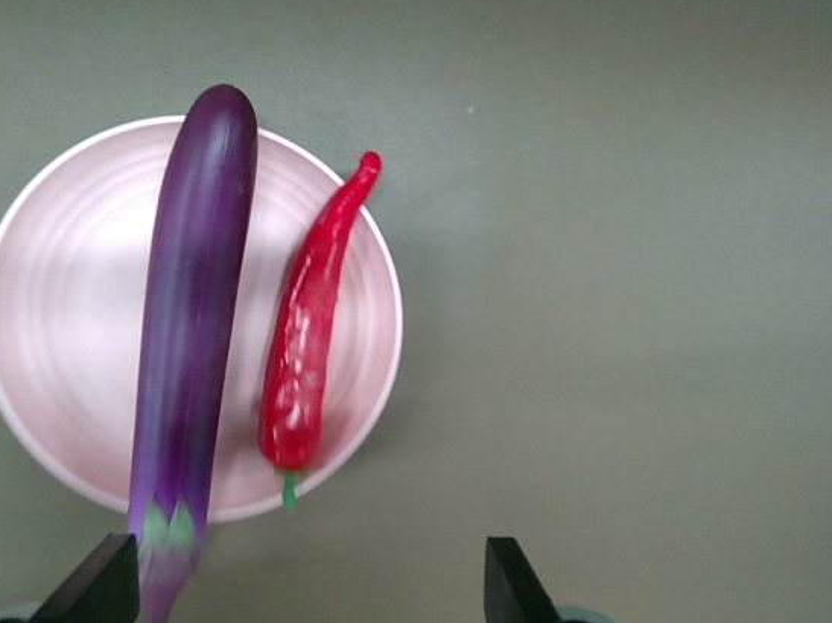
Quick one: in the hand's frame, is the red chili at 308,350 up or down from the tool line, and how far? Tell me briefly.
Go 4.0 cm up.
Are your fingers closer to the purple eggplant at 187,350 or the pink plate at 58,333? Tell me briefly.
Closest is the purple eggplant.
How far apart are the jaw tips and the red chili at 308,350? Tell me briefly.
About 12.6 cm.
